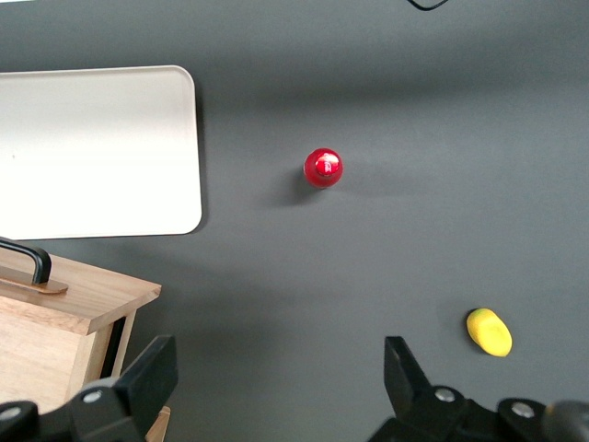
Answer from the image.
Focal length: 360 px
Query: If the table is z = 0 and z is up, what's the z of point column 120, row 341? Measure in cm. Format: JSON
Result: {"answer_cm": 21.6}
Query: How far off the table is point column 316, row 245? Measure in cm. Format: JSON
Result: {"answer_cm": 0.0}
